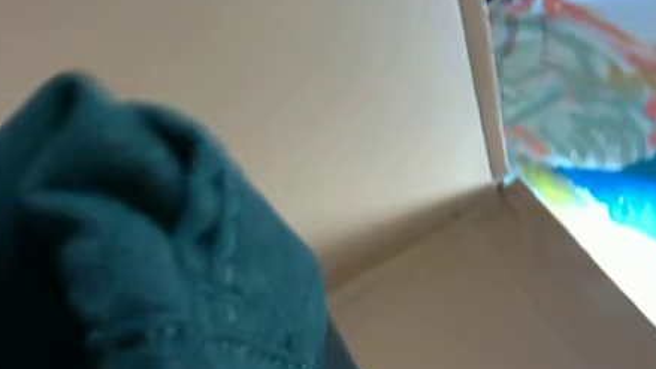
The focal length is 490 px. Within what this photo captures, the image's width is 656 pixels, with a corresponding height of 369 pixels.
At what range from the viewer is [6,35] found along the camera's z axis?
1.219ft

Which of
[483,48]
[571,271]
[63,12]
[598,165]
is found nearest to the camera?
[63,12]

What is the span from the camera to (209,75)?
49.5 centimetres

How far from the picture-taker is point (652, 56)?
2230 millimetres

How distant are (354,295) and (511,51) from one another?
192.4 cm

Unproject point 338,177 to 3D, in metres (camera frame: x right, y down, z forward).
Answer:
(0.014, -0.012, 0.736)

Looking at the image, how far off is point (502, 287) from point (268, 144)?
0.549 m

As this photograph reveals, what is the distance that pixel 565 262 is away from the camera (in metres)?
0.894

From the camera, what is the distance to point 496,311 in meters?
0.906

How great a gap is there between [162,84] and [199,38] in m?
0.063

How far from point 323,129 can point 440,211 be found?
0.419 metres

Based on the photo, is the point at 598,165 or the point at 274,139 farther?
the point at 598,165

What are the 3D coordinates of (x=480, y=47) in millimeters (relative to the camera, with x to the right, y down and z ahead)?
(199, -181, 643)

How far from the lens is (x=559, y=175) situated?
223.5 centimetres

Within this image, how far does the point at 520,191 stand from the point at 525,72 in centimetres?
167.3

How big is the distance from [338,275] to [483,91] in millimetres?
461

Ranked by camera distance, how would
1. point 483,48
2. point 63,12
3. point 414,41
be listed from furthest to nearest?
point 483,48 → point 414,41 → point 63,12

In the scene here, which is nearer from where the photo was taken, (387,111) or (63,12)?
(63,12)

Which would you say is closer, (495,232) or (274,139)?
(274,139)

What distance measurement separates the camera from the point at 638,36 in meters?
2.276

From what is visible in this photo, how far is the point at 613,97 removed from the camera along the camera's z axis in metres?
2.243

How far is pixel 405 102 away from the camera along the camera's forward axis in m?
0.672

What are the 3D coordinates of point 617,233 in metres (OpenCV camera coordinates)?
(1.183, 0.199, 2.088)
